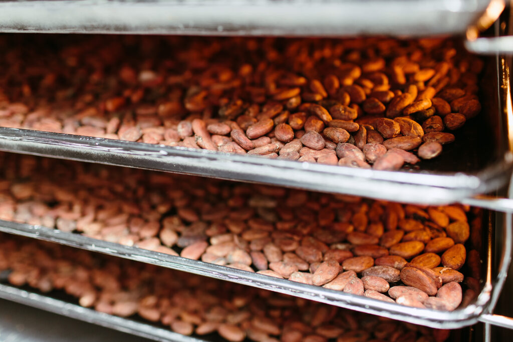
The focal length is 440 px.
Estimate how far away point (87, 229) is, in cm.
32.2
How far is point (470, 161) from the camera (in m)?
0.231
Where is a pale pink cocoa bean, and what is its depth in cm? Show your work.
Location: (407, 292)
Edge pixels: (388, 290), (428, 296)
Apparent span = √((428 - 388)² + (296 - 290)²) = 40 px
Real span ≈ 2.2 cm
Distance = focal length · real span / apparent span = 440 · 2.2 / 40 = 24.2 cm
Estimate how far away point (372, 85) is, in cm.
30.0
